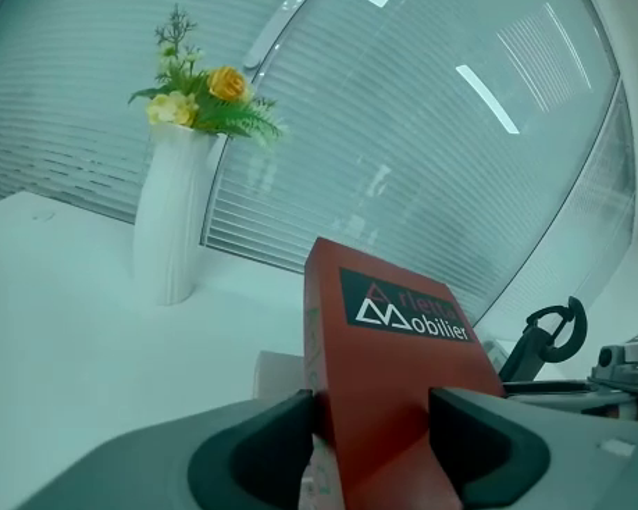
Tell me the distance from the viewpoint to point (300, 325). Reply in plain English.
Measured from the camera, point (300, 325) is 0.360 m away.
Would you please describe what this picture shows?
A gripper with dark fingertips holds a red book-like object above a white surface, with a white vase of yellow and orange flowers and windows with blinds behind it.
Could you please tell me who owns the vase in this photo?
I'm sorry, but the photo can't show who owns the vase.
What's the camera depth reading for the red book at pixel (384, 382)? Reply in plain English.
The red book at pixel (384, 382) lies at roughly 0.084 m from the camera.
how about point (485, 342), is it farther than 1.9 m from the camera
no
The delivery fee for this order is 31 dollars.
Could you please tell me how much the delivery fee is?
The delivery fee is 31 dollars.
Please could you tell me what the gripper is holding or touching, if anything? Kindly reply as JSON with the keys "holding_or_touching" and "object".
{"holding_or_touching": true, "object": "red book-like or box-like item with a dark label"}
